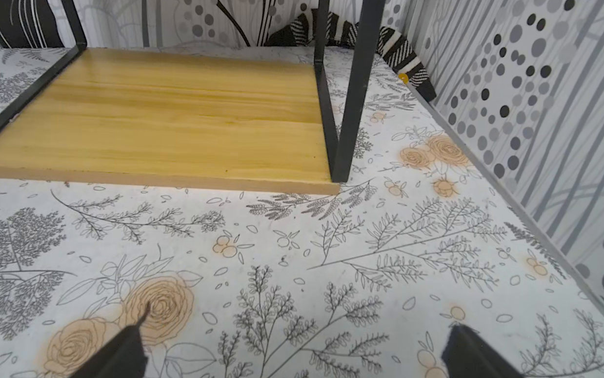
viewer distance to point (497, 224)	10.3 inches
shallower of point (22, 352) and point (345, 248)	point (22, 352)
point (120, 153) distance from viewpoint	10.2 inches
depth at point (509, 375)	3.1 inches
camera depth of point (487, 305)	8.4 inches
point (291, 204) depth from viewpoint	10.0 inches
